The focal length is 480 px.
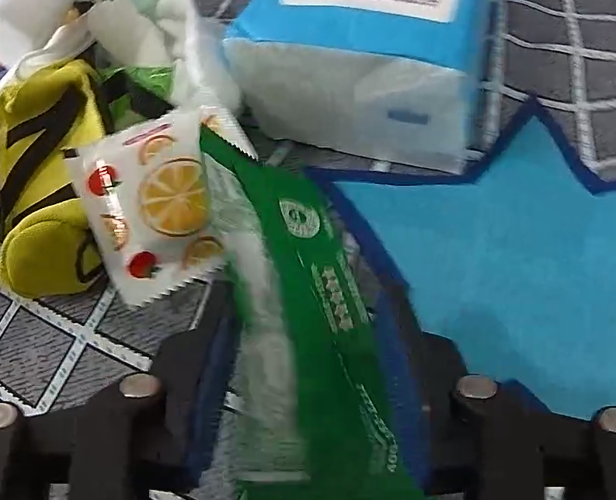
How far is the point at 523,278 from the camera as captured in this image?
0.490 feet

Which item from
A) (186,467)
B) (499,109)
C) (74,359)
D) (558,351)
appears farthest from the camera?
(499,109)

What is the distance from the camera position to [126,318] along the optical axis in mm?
172

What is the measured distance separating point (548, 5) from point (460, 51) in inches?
5.74

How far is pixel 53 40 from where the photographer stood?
191mm

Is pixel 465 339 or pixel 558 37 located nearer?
pixel 465 339

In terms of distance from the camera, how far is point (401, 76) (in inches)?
5.71

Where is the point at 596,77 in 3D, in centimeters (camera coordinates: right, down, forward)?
(14.0, -7.8, 19.0)

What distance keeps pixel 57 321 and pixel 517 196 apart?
0.186 metres

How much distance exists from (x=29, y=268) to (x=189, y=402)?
0.119 meters

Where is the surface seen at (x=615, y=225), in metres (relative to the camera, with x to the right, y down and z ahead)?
(0.111, -0.005, 0.147)

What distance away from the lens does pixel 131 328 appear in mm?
170

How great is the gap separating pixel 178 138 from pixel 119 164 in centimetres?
2.2

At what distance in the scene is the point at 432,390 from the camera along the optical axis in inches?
3.26

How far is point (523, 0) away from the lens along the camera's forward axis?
22.8cm

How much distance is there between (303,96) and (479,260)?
0.087m

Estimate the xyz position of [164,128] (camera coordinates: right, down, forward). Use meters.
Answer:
(-0.048, -0.040, 0.152)

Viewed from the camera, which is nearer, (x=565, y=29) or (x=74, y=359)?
(x=74, y=359)

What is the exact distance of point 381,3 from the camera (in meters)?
0.151

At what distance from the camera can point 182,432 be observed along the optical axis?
74mm

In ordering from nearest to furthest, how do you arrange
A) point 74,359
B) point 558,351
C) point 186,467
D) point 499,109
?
point 186,467, point 558,351, point 74,359, point 499,109

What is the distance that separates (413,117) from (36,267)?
15.0 centimetres

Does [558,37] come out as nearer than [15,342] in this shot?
No
